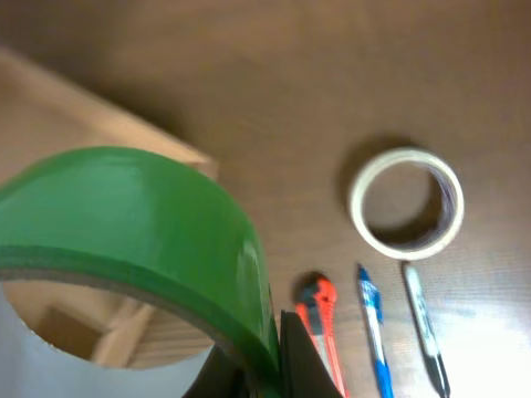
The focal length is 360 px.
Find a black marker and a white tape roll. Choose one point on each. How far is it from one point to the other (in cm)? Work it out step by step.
Black marker: at (429, 346), depth ≈ 32.5 cm
White tape roll: at (419, 249), depth ≈ 30.3 cm
Gap across the image ≈ 9.4 cm
Depth gap = 32.5 − 30.3 = 2.2 cm
Straight-line distance = √(gap across the image² + depth gap²) = √(9.4² + 2.2²) = 9.7 cm
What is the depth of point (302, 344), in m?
0.073
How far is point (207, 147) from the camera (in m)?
0.335
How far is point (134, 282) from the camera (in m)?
0.061
